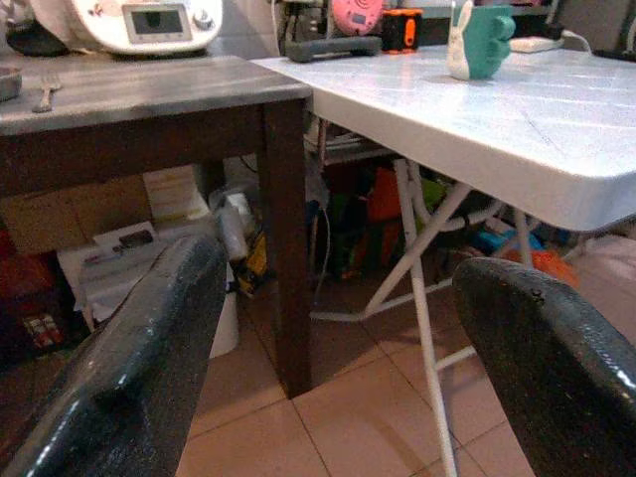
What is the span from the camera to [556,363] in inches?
2.62

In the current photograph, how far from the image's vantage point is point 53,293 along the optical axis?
102.5cm

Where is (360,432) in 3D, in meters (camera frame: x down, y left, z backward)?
(0.430, -0.087, -0.882)

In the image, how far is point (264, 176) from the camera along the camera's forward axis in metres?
0.656

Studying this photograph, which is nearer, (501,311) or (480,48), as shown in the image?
(501,311)

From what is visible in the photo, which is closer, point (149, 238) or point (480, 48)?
point (480, 48)

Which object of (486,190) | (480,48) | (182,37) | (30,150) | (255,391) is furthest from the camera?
(255,391)

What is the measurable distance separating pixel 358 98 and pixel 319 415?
715mm

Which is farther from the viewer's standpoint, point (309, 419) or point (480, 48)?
point (309, 419)

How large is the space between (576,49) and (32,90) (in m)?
1.120

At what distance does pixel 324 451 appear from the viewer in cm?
85.1

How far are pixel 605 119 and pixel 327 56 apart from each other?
59.8 centimetres

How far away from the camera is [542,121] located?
39.9 centimetres

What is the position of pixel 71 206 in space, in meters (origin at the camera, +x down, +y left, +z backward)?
(-0.072, 0.584, -0.939)

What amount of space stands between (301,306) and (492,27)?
0.577m

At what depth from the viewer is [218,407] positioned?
93.6 cm

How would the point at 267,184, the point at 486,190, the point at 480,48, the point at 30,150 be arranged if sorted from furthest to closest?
the point at 267,184
the point at 480,48
the point at 30,150
the point at 486,190

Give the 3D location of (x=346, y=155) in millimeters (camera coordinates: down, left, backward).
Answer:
(-217, -68, -1077)

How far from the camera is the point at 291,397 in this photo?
95.5 cm

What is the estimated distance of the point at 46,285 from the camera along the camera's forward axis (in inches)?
39.81

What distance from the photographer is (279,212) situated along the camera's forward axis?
0.681m

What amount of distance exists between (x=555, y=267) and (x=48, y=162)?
3.962 ft

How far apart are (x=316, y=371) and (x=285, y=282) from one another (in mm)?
359
